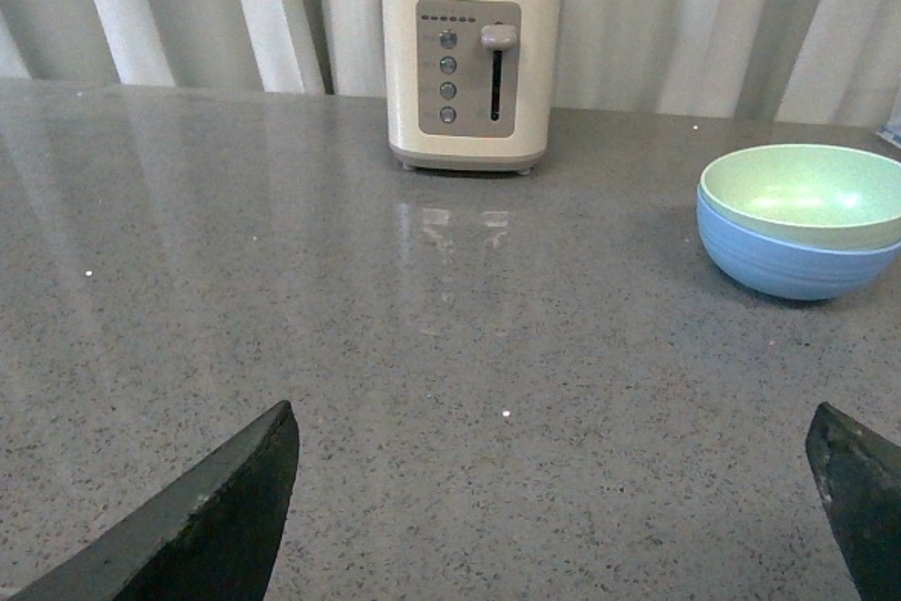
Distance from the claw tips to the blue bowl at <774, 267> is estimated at 32.5 cm.
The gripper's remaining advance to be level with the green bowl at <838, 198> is 34.6 cm.
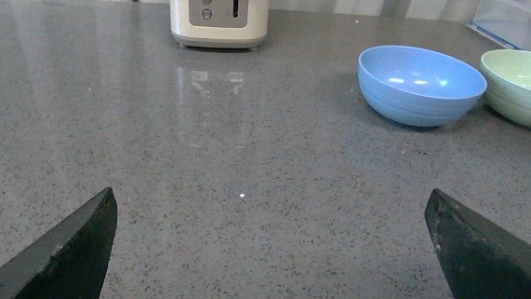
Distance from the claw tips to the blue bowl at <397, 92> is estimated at 31.6 cm.
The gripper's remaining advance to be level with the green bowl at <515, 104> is 28.9 cm.
